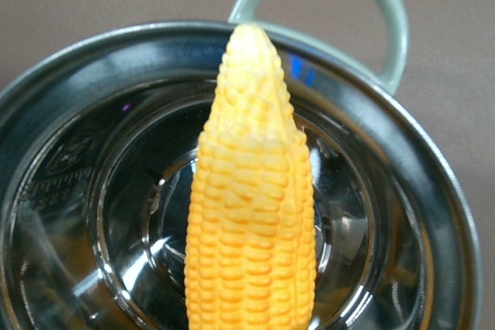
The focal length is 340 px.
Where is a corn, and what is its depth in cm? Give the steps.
Position in the image: (248, 243)
Endpoints: (187, 217), (314, 217)
Size in the image = 314 - 187 = 127 px
Physical size ~ 4.0 cm
Depth = focal length * physical size / size in the image = 340 * 4.0 / 127 = 10.7 cm
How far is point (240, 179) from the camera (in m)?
0.10
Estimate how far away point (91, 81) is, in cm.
13.7
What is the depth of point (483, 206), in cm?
26.2
